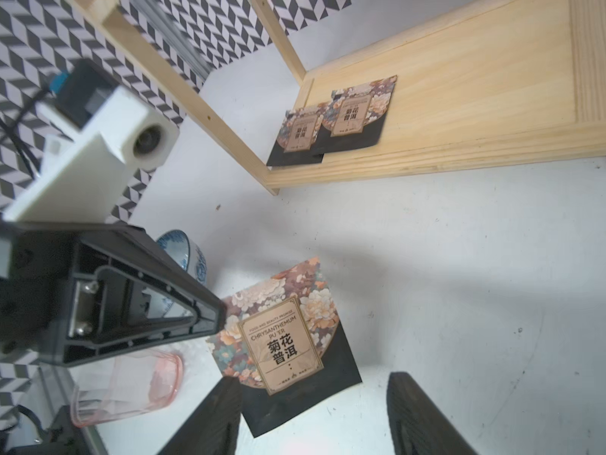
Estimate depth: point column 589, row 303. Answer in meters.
0.145
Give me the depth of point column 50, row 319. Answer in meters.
0.130
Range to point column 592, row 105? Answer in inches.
6.4
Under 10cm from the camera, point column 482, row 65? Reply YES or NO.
NO
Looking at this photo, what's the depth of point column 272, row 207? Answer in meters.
0.315
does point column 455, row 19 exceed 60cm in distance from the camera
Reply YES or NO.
NO
